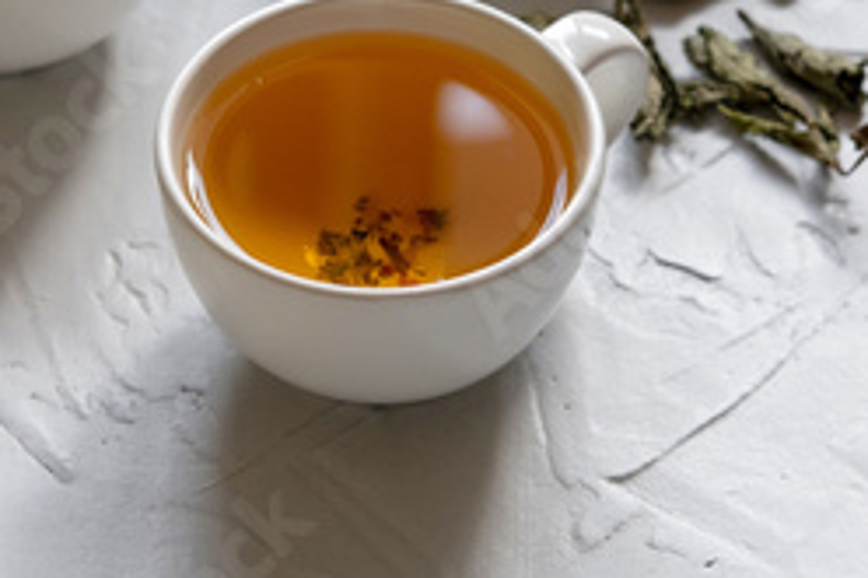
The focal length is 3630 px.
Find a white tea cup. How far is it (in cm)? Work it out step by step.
Pixel: (421, 313)
Edges: (225, 331), (628, 33)
Apparent span = √((628 - 225)² + (331 - 33)²) = 501 px
Physical span ≈ 12.0 cm
Depth = focal length · physical span / apparent span = 3630 · 12.0 / 501 = 86.9 cm
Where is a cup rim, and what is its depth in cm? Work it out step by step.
Pixel: (348, 289)
Edges: (155, 131), (603, 166)
Apparent span = √((603 - 155)² + (166 - 131)²) = 449 px
Physical span ≈ 10.7 cm
Depth = focal length · physical span / apparent span = 3630 · 10.7 / 449 = 86.5 cm
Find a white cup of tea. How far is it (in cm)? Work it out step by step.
Pixel: (390, 183)
Edges: (180, 257), (645, 89)
Apparent span = √((645 - 180)² + (257 - 89)²) = 494 px
Physical span ≈ 12.3 cm
Depth = focal length · physical span / apparent span = 3630 · 12.3 / 494 = 90.4 cm
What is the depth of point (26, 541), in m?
0.882
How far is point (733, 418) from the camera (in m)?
0.913
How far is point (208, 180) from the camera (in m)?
0.898
